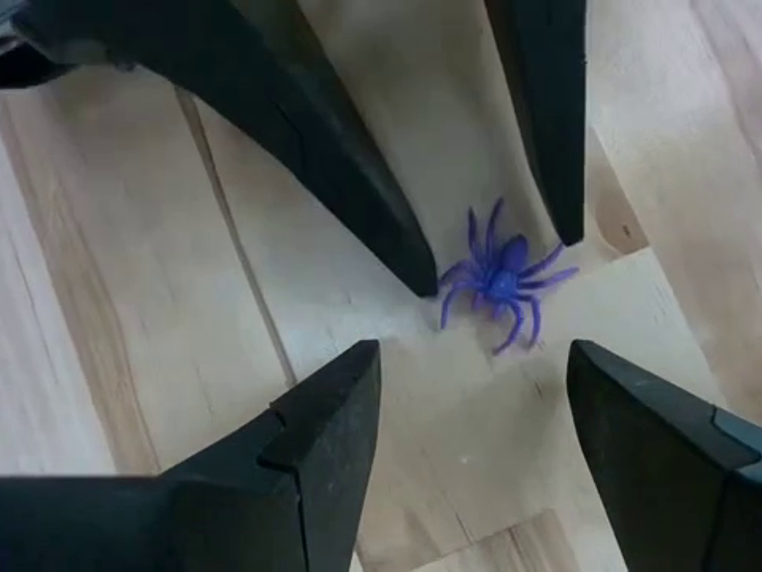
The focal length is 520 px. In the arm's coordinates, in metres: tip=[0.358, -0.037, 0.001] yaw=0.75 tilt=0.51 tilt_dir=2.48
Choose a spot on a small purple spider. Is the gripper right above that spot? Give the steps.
Small purple spider: at (496, 270)
Where the gripper would land: (485, 369)
Gap right in the image ≈ 0.003 m
Gap up in the image ≈ 0.022 m
Image right, in the arm's axes = (cos(yaw), sin(yaw)) = (cos(0.75), sin(0.75)) = (0.732, 0.682)
Image up, in the arm's axes = (-sin(yaw), cos(yaw)) = (-0.682, 0.732)
Move = gap right × image right + gap up × image up = 0.003 × (0.732, 0.682) + 0.022 × (-0.682, 0.732) = (-0.013, 0.018) m
New position = tip + move = (0.358, -0.037) + (-0.013, 0.018) = (0.345, -0.019) m
Length of the move = √((-0.013)² + 0.018²) = 0.022 m
Lined up (within 0.02 m)? 0.022 ≥ 0.02, so no
